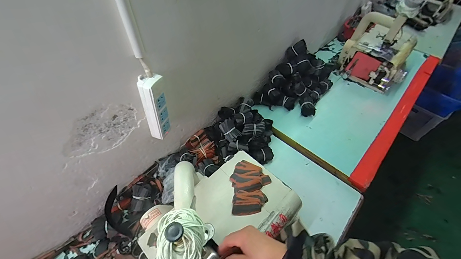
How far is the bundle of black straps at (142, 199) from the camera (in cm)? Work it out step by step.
Endpoints: (139, 184), (139, 212)
Actual span ≈ 8.1 cm
Span in pixels = 212 - 184 = 28 px
Focal length ≈ 200 px
Distance = focal length · actual span / span in pixels = 200 · 8.1 / 28 = 57.9 cm
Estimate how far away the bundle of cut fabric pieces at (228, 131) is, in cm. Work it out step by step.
Endpoints: (223, 121), (235, 140)
Actual span ≈ 7.8 cm
Span in pixels = √((235 - 223)² + (140 - 121)²) = 22 px
Distance = focal length · actual span / span in pixels = 200 · 7.8 / 22 = 70.9 cm
